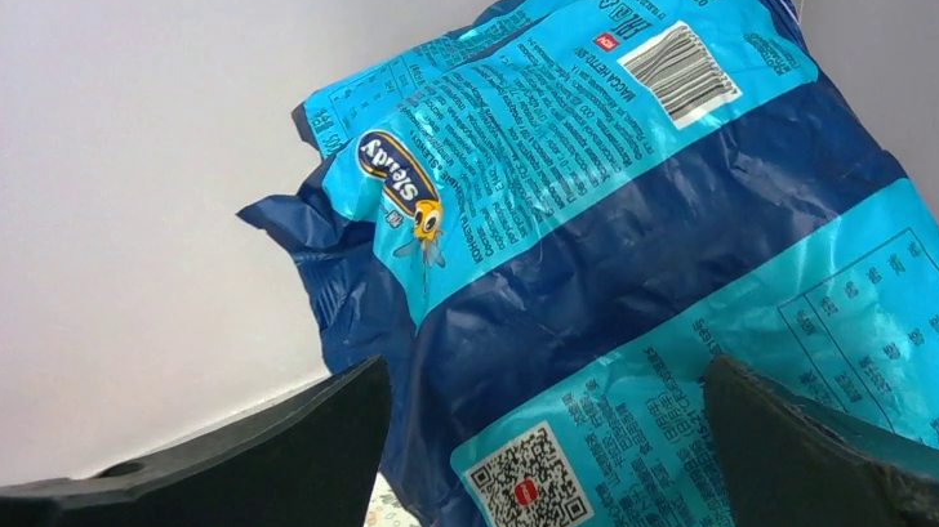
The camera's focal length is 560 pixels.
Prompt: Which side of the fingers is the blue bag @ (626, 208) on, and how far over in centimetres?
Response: 2.2 to the right

